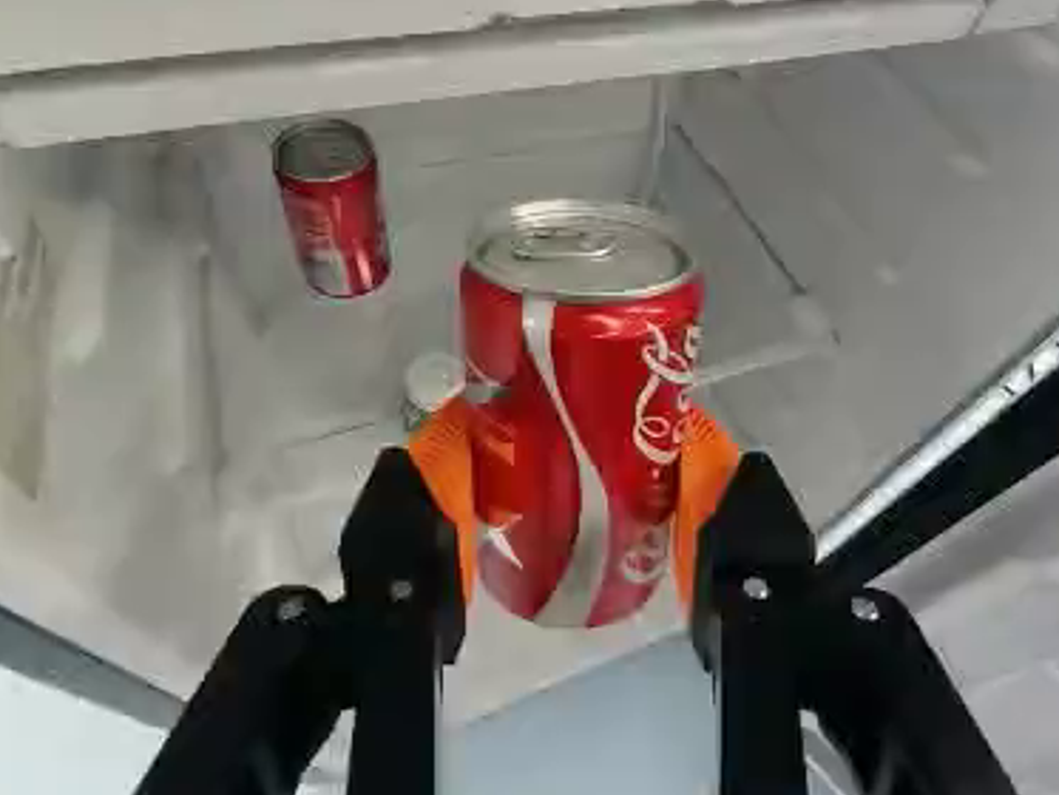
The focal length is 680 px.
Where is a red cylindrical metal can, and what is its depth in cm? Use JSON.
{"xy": [325, 168], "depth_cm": 36.7}
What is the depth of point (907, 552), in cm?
47.0
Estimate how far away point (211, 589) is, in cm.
29.8
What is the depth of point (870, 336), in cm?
43.9
